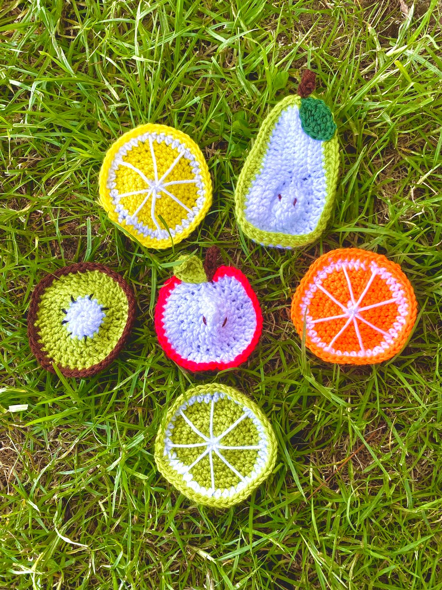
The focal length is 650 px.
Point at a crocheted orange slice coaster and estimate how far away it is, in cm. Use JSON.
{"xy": [354, 307], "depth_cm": 54.8}
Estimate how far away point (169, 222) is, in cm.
56.8
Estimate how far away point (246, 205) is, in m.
0.557
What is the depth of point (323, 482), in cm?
56.5
